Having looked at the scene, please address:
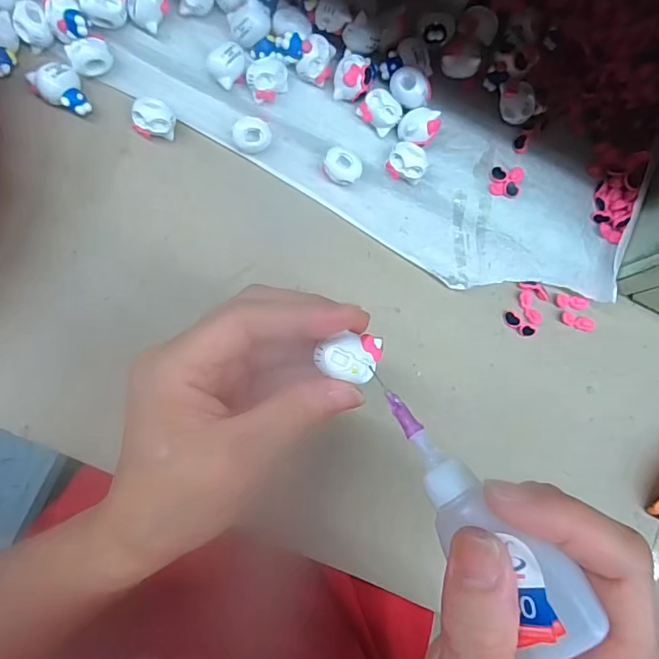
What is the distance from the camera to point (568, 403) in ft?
1.114

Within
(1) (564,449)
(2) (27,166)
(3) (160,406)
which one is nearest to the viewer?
(3) (160,406)

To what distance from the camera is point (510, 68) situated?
1.071 feet

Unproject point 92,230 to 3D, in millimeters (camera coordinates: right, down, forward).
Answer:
(-147, -61, 301)

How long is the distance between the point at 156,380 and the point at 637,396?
0.335 meters

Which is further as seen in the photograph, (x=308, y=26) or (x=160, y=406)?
(x=308, y=26)

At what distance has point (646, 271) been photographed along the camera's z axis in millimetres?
312

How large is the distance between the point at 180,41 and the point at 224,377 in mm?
238

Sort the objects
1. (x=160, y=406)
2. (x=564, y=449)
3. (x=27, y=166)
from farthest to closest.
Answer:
(x=564, y=449)
(x=27, y=166)
(x=160, y=406)

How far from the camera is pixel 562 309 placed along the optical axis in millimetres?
342

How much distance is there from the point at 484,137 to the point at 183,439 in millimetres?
285

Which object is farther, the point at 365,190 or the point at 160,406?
the point at 365,190

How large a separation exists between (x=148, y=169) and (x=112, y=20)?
88mm

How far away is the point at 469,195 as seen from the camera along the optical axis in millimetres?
331

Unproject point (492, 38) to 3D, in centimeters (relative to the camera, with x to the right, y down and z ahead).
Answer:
(10.9, -19.6, 33.0)

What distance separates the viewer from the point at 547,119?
0.340 m

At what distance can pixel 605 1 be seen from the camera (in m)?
0.320

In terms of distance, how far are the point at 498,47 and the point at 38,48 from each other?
29.9 centimetres

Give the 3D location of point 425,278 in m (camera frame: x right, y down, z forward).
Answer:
(0.065, -0.034, 0.330)

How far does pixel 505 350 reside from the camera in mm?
334

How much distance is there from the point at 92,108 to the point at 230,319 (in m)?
0.223

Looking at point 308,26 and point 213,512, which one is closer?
point 213,512

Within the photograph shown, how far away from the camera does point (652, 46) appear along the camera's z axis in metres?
0.333
